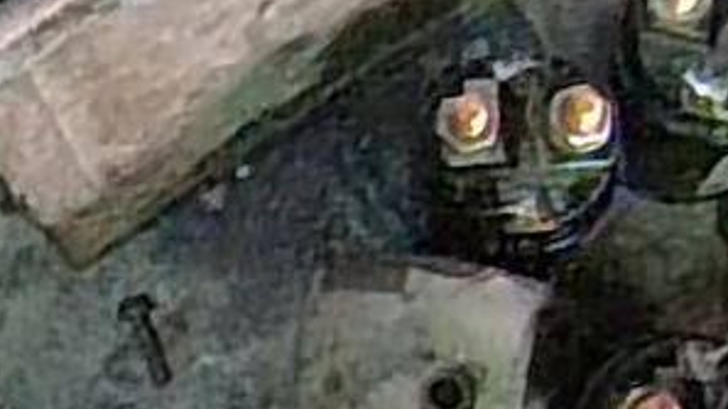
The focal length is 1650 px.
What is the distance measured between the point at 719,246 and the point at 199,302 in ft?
0.463

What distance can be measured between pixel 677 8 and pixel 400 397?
109 mm

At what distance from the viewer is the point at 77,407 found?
43.4 centimetres

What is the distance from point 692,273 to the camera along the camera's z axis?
1.461 feet

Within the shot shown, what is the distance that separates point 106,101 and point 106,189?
50mm

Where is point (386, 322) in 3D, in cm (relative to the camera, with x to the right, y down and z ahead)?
(0.5, 2.7, 37.3)

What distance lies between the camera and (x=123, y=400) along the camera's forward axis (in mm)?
434

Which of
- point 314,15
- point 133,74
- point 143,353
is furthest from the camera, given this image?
point 143,353

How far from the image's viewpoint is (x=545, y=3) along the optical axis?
467 mm

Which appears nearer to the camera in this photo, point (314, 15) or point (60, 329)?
point (314, 15)

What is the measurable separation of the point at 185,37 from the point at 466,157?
71 mm

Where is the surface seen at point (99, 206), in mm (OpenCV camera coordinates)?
(-65, 1, 404)

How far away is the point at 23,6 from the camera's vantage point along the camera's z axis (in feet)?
1.015

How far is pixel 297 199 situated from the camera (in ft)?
1.477

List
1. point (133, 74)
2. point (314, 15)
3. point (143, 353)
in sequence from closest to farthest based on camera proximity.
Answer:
point (133, 74), point (314, 15), point (143, 353)

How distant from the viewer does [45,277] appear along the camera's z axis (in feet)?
1.457

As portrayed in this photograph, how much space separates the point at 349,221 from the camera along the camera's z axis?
1.466ft

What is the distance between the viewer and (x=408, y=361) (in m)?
0.369

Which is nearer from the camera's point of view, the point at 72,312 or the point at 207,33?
the point at 207,33

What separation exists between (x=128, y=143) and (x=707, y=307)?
6.48 inches

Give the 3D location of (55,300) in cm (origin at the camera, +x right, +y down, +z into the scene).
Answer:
(-8.3, 2.6, 44.2)
